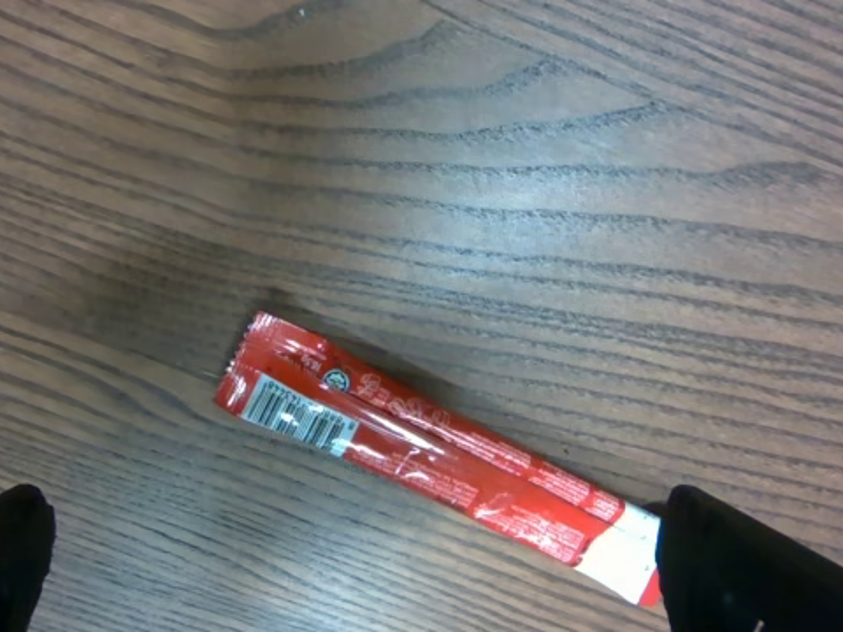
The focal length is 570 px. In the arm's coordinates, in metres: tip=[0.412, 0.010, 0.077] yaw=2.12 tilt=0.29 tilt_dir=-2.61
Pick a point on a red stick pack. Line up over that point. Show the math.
Red stick pack: at (283, 392)
Where the gripper would land: (341, 391)
Gap right in the picture ≈ -0.017 m
Gap up in the picture ≈ -0.001 m
Picture right, in the arm's axes = (cos(yaw), sin(yaw)) = (cos(2.12), sin(2.12)) = (-0.522, 0.853)
Picture up, in the arm's axes = (-sin(yaw), cos(yaw)) = (-0.853, -0.522)
Move = gap right * picture right + gap up * picture up = -0.017 * (-0.522, 0.853) + (-0.001) * (-0.853, -0.522) = (0.010, -0.014) m
New position = tip + move = (0.412, 0.010) + (0.010, -0.014) = (0.422, -0.004) m
Distance to move = sqrt(0.010^2 + (-0.014)^2) = 0.017 m
Lined up to begin with (within 0.02 m)? 0.017 < 0.02, so yes
